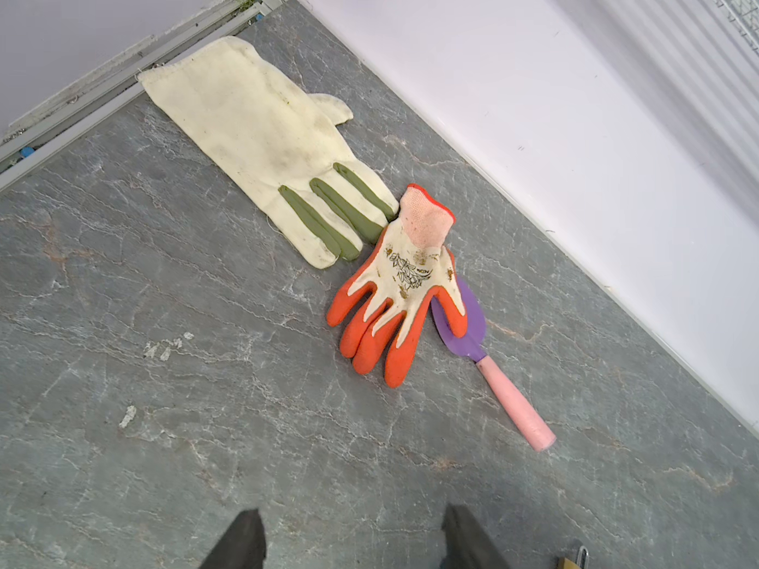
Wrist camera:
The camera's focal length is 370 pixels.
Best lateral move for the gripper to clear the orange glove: left.
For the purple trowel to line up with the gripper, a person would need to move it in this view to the left.
